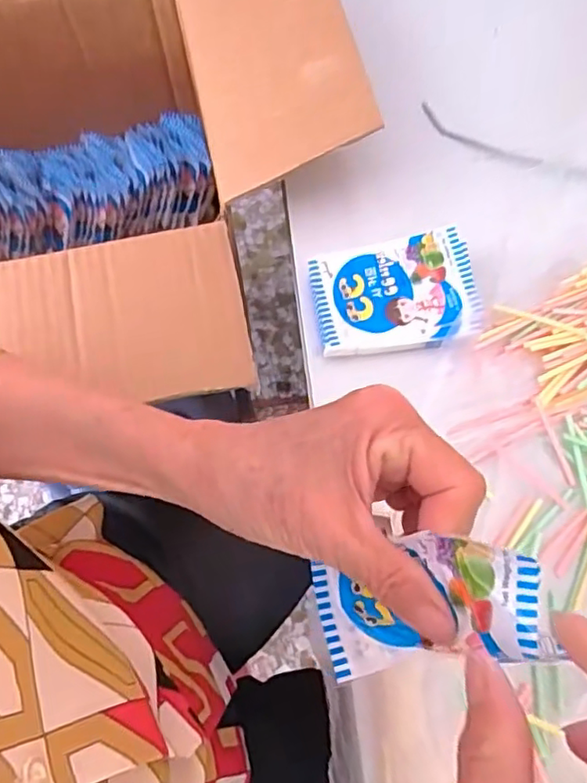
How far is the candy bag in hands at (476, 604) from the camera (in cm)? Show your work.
Edge pixels: (316, 612), (542, 587)
Actual size ~ 8.2 cm
Apparent size = sqrt((542 - 316)**2 + (612 - 587)**2) = 227 px
Focal length ~ 620 px
Distance = focal length * actual size / apparent size = 620 * 8.2 / 227 = 22.4 cm
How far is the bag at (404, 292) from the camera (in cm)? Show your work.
Edge pixels: (315, 318), (475, 281)
Actual size ~ 11.0 cm
Apparent size = sqrt((475 - 315)**2 + (318 - 281)**2) = 164 px
Distance = focal length * actual size / apparent size = 620 * 11.0 / 164 = 41.6 cm
